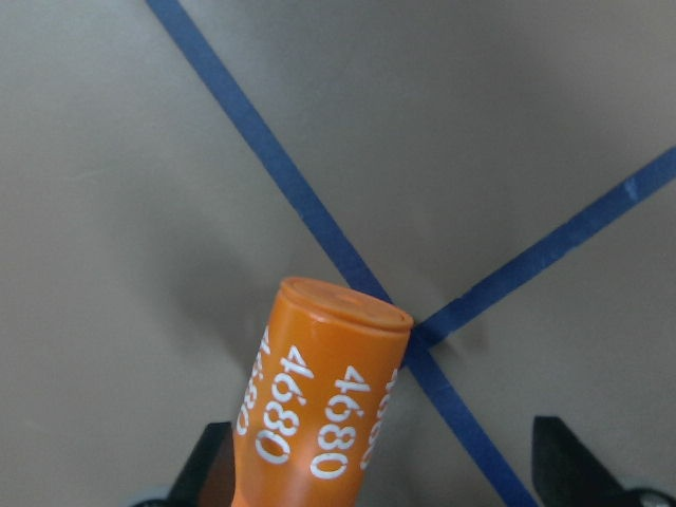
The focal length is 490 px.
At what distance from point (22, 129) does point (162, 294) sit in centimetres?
8.4

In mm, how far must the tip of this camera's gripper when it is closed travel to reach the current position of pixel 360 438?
12

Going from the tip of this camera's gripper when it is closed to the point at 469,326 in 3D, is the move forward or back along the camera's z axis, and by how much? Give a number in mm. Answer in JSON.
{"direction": "forward", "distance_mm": 26}

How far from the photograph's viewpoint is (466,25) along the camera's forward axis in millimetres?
179

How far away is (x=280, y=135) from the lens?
186mm

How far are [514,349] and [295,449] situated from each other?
9.2cm

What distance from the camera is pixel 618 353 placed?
0.18 m

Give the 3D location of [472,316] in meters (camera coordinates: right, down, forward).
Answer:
(0.050, 0.023, 0.186)

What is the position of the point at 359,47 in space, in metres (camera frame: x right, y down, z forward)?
(0.007, -0.077, 0.182)

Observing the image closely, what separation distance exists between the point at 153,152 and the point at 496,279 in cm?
14.0

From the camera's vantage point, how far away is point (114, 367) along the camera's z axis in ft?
0.64

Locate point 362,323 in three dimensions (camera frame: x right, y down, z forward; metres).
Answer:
(0.006, 0.020, 0.143)

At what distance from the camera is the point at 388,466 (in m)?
0.19

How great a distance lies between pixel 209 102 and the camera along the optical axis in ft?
0.61

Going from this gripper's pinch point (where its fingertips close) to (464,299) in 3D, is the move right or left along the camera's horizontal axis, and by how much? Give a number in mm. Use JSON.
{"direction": "right", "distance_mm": 34}

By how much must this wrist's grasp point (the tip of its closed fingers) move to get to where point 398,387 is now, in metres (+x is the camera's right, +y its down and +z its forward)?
(0.010, -0.007, 0.029)

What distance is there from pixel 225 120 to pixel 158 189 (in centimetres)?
3.7

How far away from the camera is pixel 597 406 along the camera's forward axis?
18.6 centimetres

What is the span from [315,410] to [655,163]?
0.15 meters

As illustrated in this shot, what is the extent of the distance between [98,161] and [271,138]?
0.225 feet

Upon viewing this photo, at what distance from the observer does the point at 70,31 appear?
18.8cm

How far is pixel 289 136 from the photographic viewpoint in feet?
0.61
